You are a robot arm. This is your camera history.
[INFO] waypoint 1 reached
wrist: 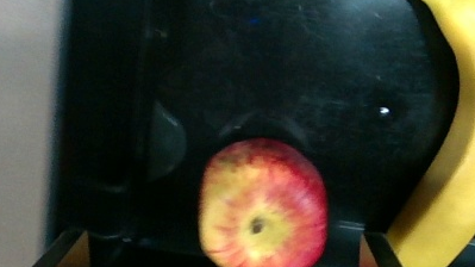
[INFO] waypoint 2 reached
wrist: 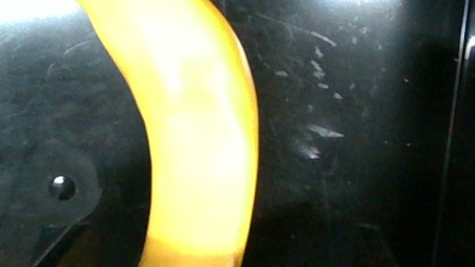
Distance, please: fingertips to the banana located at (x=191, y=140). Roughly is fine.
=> Roughly 55 millimeters.
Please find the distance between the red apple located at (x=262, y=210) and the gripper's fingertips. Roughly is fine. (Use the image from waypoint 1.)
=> The fingertips are 61 millimeters from the red apple located at (x=262, y=210).
